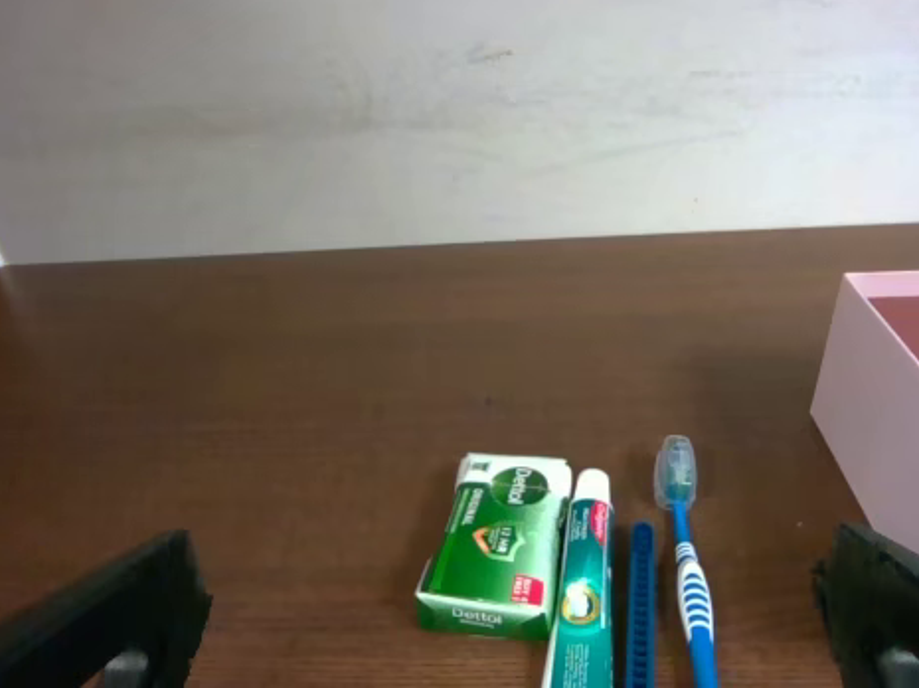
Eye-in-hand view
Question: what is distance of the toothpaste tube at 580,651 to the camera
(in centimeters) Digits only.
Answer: 24.9

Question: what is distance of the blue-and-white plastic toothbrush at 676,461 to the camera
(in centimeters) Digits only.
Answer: 32.5

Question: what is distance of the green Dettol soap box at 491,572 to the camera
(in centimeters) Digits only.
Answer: 26.7

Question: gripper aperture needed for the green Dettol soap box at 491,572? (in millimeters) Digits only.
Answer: 50

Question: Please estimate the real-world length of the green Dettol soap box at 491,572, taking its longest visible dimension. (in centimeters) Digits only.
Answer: 8.5

